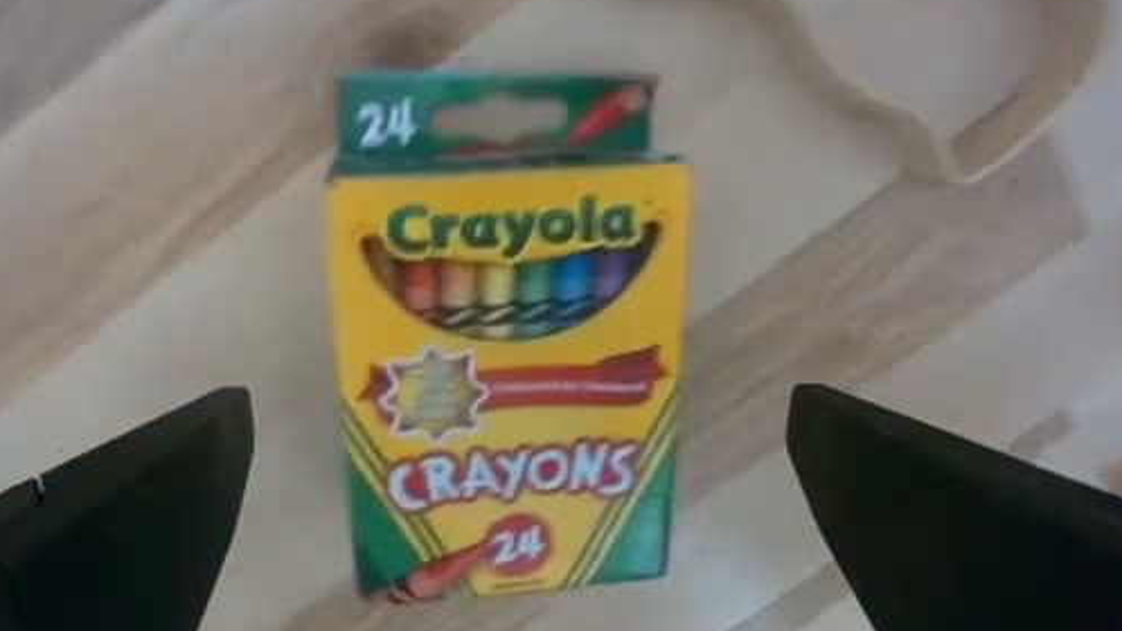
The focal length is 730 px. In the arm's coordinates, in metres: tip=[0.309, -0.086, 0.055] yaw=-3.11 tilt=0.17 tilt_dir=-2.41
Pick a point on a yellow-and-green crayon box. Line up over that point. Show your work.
Yellow-and-green crayon box: pixel (508, 336)
Spot straight below the gripper: (493, 343)
Error right in the picture ≈ 0.003 m
Error up in the picture ≈ 0.001 m
Picture right, in the arm's axes = (cos(yaw), sin(yaw)) = (cos(-3.11), sin(-3.11)) = (-1.000, -0.032)
Picture up, in the arm's axes = (-sin(yaw), cos(yaw)) = (0.032, -1.000)
Move = error right * picture right + error up * picture up = 0.003 * (-1.000, -0.032) + 0.001 * (0.032, -1.000) = (-0.003, -0.001) m
Target = tip + move = (0.309, -0.086) + (-0.003, -0.001) = (0.306, -0.087) m
Distance to move = sqrt((-0.003)^2 + (-0.001)^2) = 0.003 m
Already lined up (within 0.02 m)? 0.003 < 0.02, so yes
